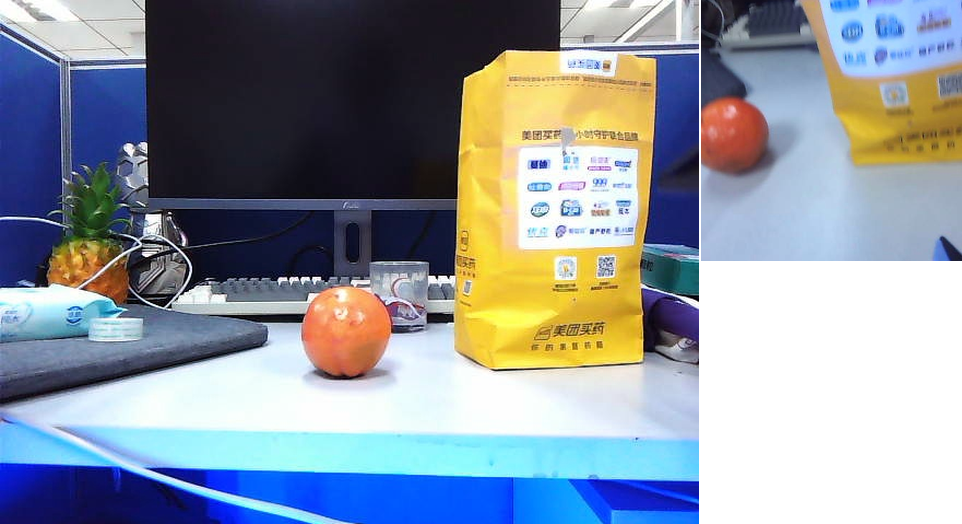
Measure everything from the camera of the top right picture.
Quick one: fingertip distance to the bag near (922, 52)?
0.157 metres

